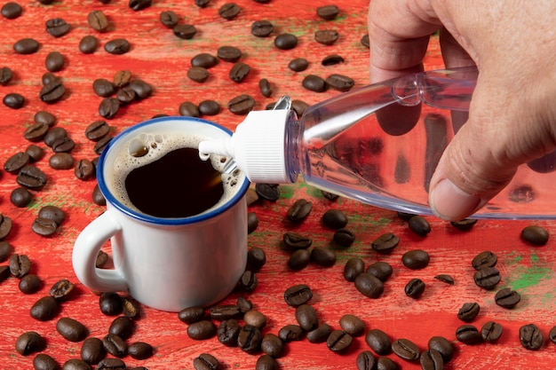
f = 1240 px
Is the white enamel mug at x=166, y=241 more than 3 cm in width? yes
Would the blue rim on mug at x=161, y=219 make it through a 9.9 cm-wide passage? yes
Ignore everything else; how wide is the white bottle cap at x=256, y=146, in centimetres? Digits only. 2.6
is the mug handle at x=91, y=253 over 0.8 cm wide yes
